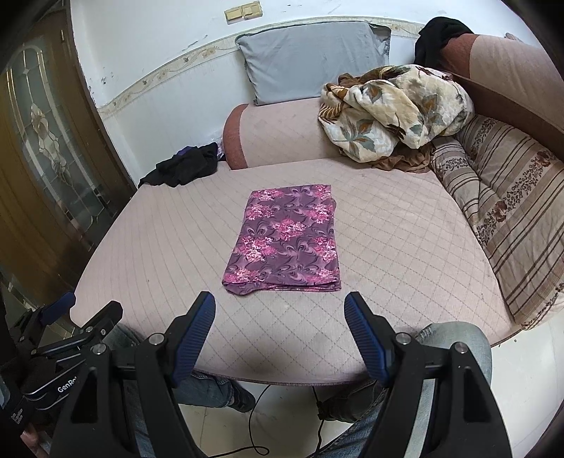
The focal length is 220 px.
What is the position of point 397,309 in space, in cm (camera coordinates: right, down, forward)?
(20.4, 12.7, 32.1)

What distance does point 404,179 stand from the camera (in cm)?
57.5

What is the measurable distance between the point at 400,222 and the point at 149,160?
147.0cm

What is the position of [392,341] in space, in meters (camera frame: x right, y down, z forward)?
(0.048, 0.045, 0.075)

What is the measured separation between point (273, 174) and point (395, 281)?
0.554 metres

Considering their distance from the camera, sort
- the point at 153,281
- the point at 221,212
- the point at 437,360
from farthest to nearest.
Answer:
the point at 221,212 → the point at 153,281 → the point at 437,360

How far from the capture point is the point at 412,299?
32.5cm

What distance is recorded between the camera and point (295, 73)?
2.347 ft

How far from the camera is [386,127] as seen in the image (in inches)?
21.32

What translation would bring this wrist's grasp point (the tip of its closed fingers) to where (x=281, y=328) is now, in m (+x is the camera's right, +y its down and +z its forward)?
(0.001, 0.124, 0.221)

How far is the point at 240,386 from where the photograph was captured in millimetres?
591

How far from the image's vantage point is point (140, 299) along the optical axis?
1.454 ft

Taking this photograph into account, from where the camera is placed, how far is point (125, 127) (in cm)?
103.9

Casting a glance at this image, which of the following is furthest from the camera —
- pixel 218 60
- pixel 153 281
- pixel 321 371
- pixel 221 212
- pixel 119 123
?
pixel 119 123

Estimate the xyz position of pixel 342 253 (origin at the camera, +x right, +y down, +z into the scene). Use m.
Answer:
(0.129, 0.038, 0.436)

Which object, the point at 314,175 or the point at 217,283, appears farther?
the point at 314,175

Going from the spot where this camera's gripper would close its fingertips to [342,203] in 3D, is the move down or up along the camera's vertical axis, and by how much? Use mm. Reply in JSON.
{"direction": "up", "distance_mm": 121}

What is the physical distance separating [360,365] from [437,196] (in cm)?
49.9

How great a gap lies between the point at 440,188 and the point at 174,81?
130.8 centimetres

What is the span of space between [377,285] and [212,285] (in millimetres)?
335

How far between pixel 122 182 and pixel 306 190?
1350mm

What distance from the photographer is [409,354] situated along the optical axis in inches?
2.56

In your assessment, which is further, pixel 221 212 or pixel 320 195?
pixel 221 212

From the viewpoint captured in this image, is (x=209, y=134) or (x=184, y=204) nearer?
(x=184, y=204)

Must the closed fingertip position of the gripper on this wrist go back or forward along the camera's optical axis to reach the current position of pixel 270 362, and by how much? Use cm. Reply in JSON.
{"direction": "forward", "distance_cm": 19.0}

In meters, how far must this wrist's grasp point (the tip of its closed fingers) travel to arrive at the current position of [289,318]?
0.255

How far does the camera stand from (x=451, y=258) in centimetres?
35.3
